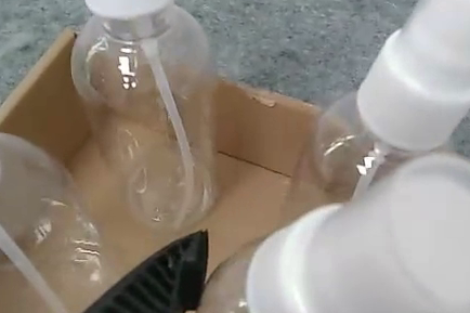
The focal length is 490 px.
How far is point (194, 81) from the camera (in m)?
0.152
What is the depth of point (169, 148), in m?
0.168
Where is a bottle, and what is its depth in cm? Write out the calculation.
Pixel: (143, 68)
Opposite edges: (71, 63), (211, 60)
Apparent size = sqrt((211 - 71)^2 + (63 - 60)^2) = 140 px
Real size ≈ 4.1 cm
Distance from the camera = focal length * real size / apparent size = 490 * 4.1 / 140 = 14.3 cm
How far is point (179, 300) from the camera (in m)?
0.100
